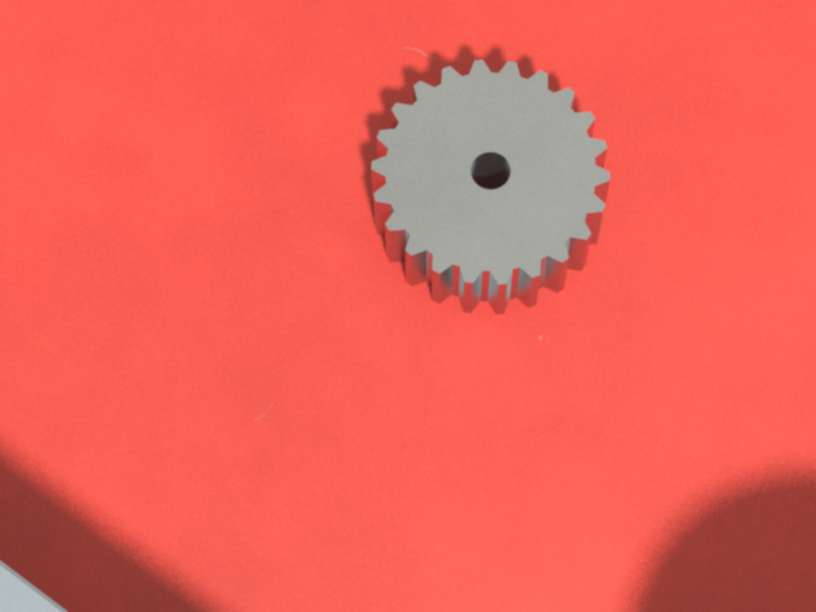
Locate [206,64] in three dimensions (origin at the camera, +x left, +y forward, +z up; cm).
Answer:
(4.6, 67.7, 5.5)

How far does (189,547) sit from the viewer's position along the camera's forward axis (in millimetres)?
644

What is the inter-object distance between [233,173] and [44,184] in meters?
0.043

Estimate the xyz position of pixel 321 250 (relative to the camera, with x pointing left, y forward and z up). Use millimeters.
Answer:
(19, 663, 12)

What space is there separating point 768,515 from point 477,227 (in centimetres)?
9.0

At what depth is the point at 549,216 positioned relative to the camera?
642mm

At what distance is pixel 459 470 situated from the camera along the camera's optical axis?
2.128ft

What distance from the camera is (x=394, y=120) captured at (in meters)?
0.653

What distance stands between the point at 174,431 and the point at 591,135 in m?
0.114

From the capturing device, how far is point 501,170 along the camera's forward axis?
65.5cm

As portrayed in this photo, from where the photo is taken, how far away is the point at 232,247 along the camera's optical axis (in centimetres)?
66.4

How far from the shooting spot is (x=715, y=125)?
0.672 m

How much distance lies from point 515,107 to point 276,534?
0.107 metres

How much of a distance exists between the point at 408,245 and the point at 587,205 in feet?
0.132

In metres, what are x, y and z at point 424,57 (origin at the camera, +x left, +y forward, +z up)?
(-0.004, 0.677, 0.057)

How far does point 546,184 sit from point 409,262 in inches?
1.36

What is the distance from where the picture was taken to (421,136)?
64.7cm

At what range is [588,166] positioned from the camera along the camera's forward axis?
64.5 cm
